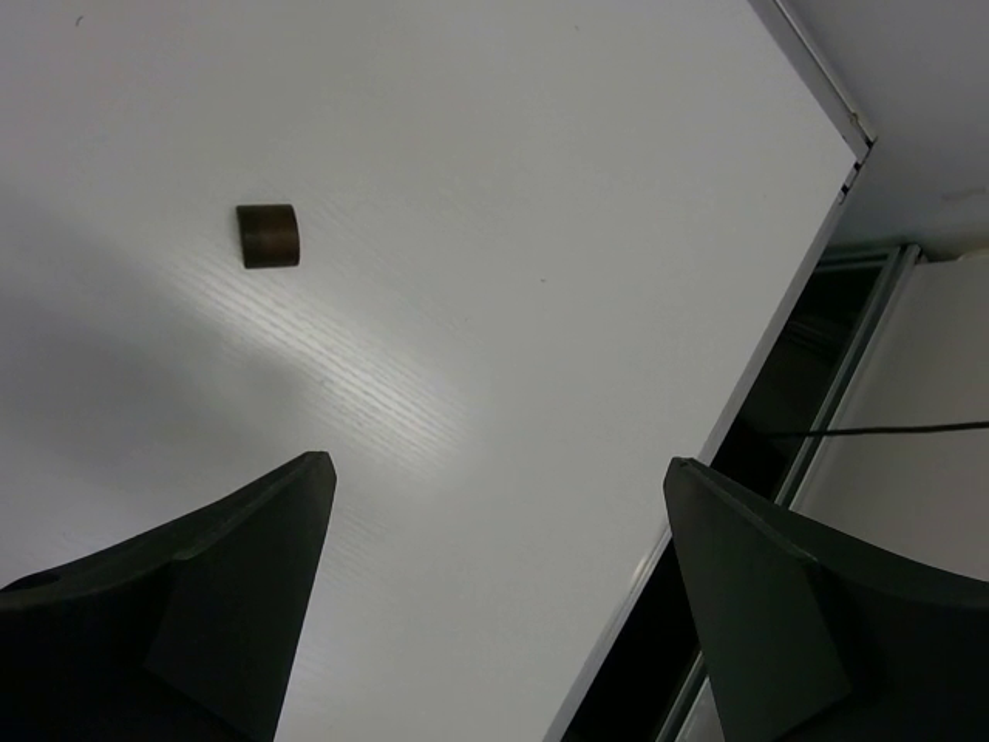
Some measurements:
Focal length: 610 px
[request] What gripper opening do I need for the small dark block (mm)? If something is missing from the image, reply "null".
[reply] Around 31 mm, I'd say.
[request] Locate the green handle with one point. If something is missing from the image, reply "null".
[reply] null
